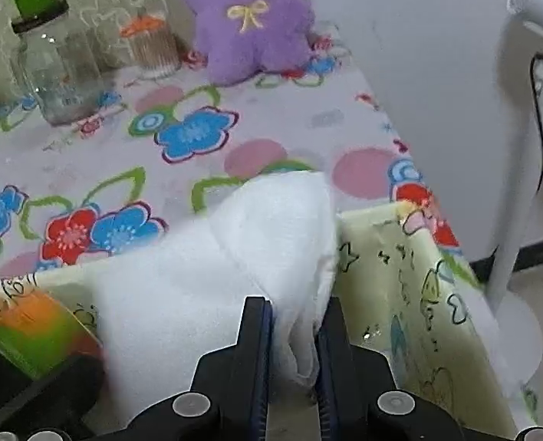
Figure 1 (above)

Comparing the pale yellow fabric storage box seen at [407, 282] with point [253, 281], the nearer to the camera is point [253, 281].
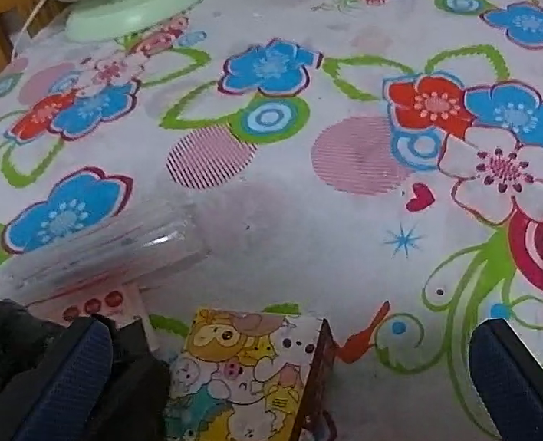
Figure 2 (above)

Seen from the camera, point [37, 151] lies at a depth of 31 centimeters.
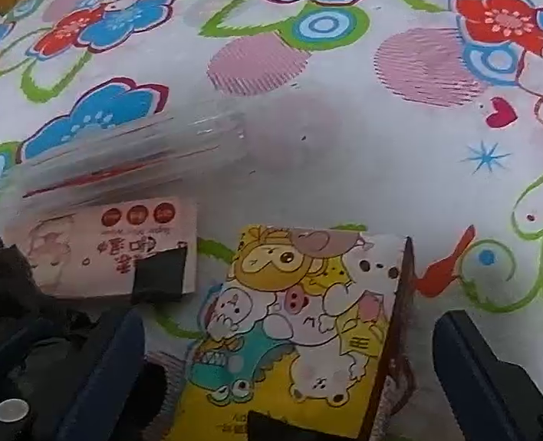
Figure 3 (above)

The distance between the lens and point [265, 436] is 10 centimeters.
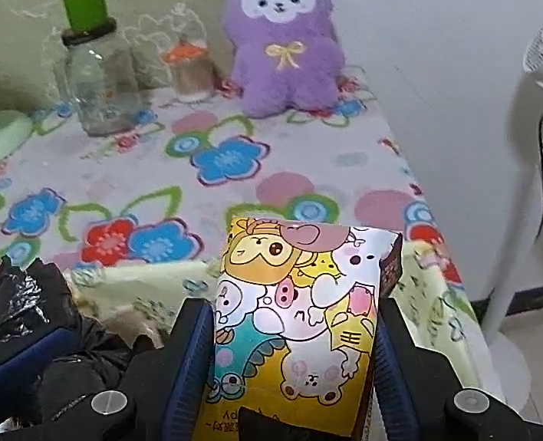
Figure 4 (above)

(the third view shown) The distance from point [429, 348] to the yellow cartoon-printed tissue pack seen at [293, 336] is 4 centimeters.
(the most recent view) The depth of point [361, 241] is 12 centimeters.
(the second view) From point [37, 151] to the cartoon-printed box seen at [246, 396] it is 26 centimeters.
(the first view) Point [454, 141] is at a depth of 77 centimeters.
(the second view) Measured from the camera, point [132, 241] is 21 centimeters away.
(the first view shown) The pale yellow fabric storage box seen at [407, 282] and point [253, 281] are 8 centimeters apart.
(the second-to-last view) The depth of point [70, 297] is 16 centimeters.
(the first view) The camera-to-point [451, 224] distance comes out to 91 centimeters.
